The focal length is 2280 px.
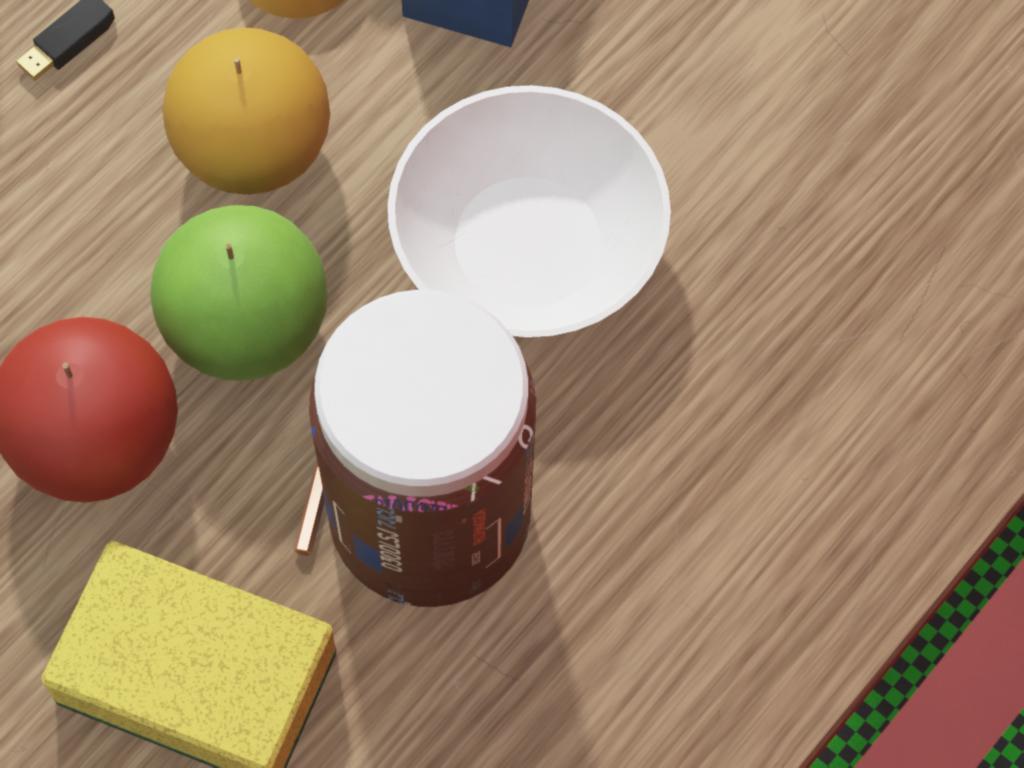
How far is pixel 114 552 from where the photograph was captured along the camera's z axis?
3.050ft

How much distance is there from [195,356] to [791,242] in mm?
273

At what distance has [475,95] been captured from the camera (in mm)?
1014

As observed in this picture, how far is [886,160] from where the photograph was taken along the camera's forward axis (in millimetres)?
1044

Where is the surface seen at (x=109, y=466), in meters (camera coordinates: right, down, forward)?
(-0.164, 0.034, 0.926)

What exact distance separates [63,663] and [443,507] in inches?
7.09

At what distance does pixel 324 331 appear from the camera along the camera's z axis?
3.304 feet

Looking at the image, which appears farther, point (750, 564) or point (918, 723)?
point (750, 564)

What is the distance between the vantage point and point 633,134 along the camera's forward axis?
3.302ft

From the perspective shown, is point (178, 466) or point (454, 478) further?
point (178, 466)

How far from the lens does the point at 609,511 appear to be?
975 mm

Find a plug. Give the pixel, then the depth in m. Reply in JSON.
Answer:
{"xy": [67, 37], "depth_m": 1.053}

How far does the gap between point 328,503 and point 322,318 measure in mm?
102

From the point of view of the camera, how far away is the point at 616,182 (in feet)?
3.35

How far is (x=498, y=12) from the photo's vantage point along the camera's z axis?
40.95 inches

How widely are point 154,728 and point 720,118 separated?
382mm

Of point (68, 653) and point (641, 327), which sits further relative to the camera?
point (641, 327)

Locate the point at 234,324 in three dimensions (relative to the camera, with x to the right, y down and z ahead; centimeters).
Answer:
(-11.5, -2.5, 94.2)
